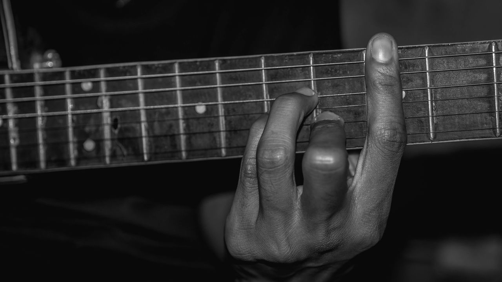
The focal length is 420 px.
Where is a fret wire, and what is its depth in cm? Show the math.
Pixel: (180, 113)
Edges: (176, 63), (184, 158)
Size in the image = √((184 - 176)² + (158 - 63)²) = 95 px
Real size ≈ 5.1 cm
Distance from the camera = focal length × real size / size in the image = 420 × 5.1 / 95 = 22.5 cm
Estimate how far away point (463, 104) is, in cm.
21.4
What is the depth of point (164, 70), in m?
0.23
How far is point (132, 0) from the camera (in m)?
0.30
